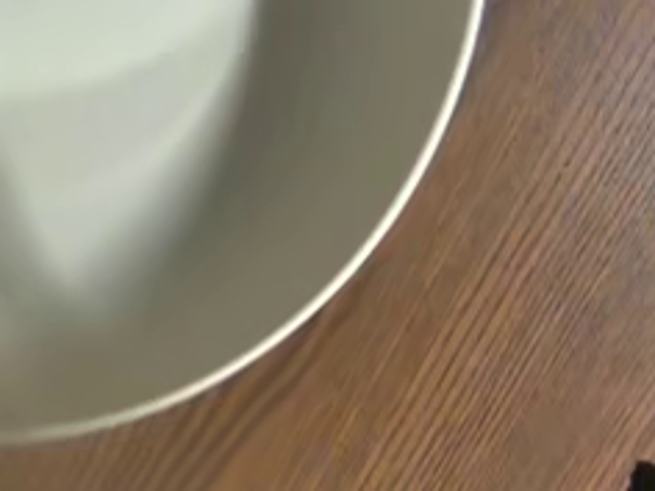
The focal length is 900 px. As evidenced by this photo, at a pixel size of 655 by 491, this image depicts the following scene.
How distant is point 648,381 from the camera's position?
0.236 meters

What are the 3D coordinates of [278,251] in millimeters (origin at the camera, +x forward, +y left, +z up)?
(214, 12, -1)

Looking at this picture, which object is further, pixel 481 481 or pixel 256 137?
pixel 481 481

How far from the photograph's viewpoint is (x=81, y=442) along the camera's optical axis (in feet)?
0.767

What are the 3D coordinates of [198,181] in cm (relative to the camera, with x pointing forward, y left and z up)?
(22.0, 3.2, 1.6)

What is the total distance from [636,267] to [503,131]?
0.148 feet

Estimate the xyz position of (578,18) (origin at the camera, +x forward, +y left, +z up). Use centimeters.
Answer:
(21.5, -5.5, 5.2)

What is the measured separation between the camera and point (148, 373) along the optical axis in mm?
210

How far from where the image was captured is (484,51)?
0.216m

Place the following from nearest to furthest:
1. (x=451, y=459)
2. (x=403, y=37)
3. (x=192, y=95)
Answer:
(x=403, y=37), (x=192, y=95), (x=451, y=459)

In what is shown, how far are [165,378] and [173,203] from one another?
44 millimetres

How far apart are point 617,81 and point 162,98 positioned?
10.5 cm

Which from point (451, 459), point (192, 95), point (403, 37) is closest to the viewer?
point (403, 37)

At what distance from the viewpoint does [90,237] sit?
0.222 m

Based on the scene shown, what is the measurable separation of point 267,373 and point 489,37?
0.318ft

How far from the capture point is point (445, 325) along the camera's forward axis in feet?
0.756

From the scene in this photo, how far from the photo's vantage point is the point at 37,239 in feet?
0.726

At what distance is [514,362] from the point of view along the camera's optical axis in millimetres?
233

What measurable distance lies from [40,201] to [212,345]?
5.9 cm

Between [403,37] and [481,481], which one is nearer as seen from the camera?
[403,37]

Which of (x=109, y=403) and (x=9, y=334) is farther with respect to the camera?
(x=9, y=334)

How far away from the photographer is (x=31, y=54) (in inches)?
8.31

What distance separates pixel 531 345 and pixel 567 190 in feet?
0.127
